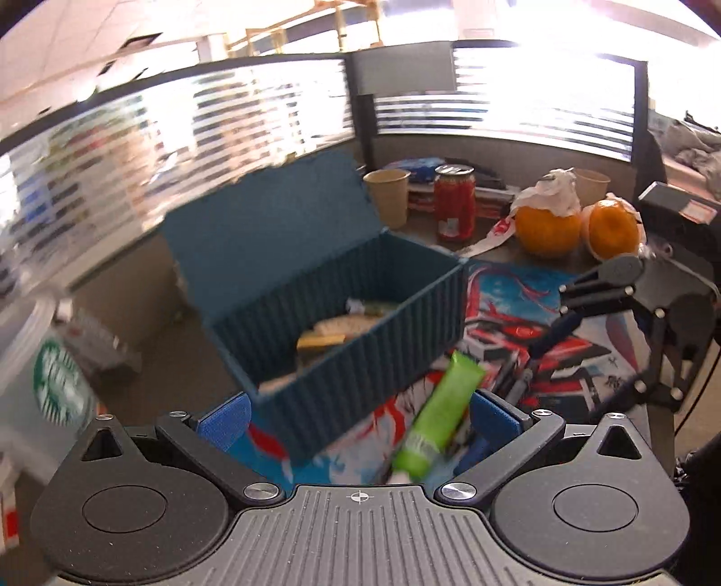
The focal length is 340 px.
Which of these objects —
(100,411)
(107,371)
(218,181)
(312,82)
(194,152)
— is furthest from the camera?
(312,82)

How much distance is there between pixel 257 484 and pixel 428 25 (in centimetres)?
427.0

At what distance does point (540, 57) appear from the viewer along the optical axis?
0.443 meters

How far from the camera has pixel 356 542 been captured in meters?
0.044

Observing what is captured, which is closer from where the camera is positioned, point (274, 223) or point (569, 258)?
point (274, 223)

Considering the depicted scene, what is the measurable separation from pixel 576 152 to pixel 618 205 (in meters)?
0.223

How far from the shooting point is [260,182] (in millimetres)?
289

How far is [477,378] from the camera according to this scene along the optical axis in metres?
0.296

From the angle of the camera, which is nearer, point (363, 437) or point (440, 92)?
point (363, 437)

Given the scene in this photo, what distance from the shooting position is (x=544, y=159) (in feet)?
1.853

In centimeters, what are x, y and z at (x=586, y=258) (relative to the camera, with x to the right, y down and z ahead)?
(35.6, -8.2, 44.0)

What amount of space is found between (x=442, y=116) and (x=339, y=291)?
0.540 metres

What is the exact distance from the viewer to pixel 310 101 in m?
0.593

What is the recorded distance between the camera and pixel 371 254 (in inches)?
14.22

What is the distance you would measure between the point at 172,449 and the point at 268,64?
0.642 meters

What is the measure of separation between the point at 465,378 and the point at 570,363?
12.3 cm

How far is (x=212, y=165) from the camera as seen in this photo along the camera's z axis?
46.4 centimetres

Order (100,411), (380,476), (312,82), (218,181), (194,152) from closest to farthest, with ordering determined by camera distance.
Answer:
(380,476), (100,411), (194,152), (218,181), (312,82)

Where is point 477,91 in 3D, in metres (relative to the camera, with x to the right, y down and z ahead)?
(0.242, -0.457, 0.563)

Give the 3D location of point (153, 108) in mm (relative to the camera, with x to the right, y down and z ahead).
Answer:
(-295, -286, 345)

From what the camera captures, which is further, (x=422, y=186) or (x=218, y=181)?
(x=422, y=186)

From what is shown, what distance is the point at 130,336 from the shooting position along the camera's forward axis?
0.399m

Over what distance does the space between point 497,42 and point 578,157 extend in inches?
11.29
